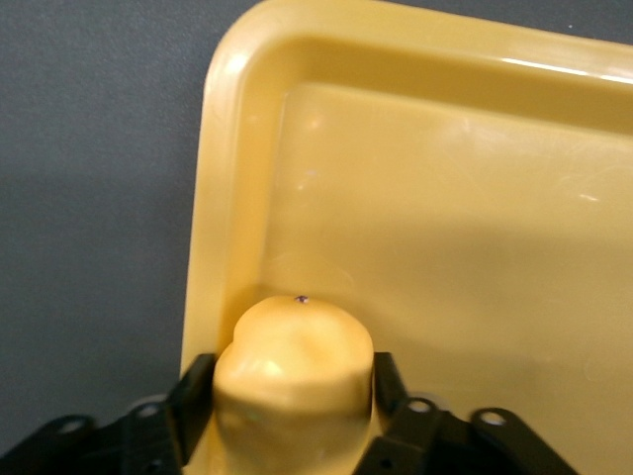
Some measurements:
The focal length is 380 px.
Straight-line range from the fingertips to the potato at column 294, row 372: 0.039 metres.
